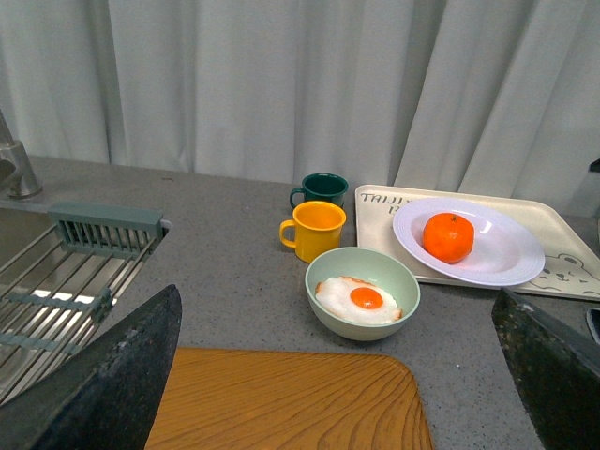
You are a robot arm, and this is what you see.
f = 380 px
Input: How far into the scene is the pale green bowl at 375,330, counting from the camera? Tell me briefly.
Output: The depth of the pale green bowl at 375,330 is 39.1cm.
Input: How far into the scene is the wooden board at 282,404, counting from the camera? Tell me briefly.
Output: The depth of the wooden board at 282,404 is 34.8cm.
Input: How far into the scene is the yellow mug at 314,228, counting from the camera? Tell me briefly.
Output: The depth of the yellow mug at 314,228 is 51.0cm.
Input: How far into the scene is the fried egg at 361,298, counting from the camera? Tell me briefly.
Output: The depth of the fried egg at 361,298 is 45.5cm.
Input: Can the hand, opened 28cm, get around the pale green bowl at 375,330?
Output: Yes.
